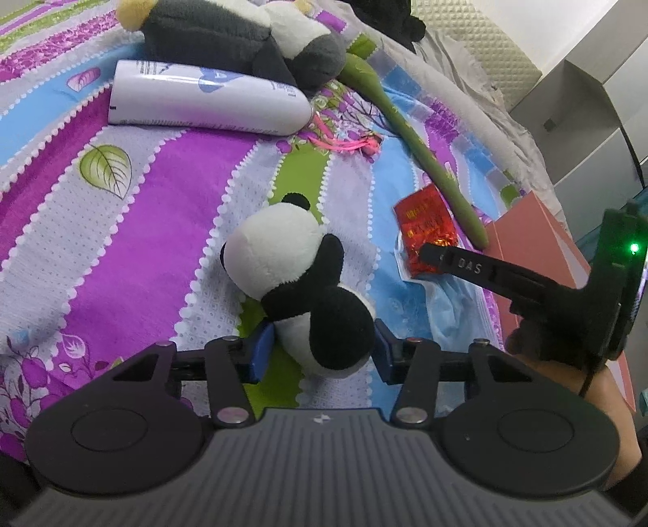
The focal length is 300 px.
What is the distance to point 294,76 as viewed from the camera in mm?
336

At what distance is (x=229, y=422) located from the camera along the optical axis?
0.183 ft

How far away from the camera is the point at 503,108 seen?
1000mm

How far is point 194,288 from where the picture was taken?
0.172 metres

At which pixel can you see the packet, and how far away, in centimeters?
(425, 227), 28.6 centimeters

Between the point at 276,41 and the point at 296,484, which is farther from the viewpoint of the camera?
the point at 276,41

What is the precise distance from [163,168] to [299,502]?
222mm

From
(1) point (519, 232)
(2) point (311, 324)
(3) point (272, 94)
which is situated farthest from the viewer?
(1) point (519, 232)

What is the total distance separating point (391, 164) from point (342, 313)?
12.86 inches

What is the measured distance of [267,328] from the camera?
0.436ft

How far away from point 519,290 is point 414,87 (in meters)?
0.575

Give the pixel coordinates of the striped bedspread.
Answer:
(142, 195)

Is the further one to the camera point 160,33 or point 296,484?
point 160,33

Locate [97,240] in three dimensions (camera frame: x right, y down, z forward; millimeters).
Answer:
(-140, -9, 150)

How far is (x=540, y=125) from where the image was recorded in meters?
1.672

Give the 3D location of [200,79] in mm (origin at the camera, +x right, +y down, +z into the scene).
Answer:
(-108, -155, 219)

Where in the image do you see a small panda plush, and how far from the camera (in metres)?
(300, 284), 0.143 metres

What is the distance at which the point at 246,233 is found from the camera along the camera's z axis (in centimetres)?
14.6

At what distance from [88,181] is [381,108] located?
18.11 inches

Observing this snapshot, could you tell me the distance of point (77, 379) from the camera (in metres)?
0.111
